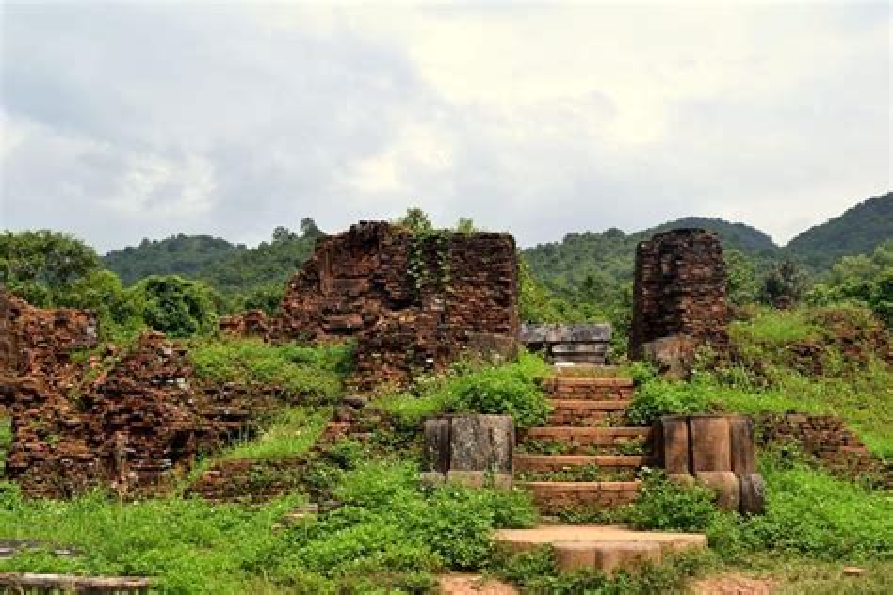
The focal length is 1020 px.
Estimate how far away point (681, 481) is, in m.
9.184
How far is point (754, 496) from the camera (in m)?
8.875
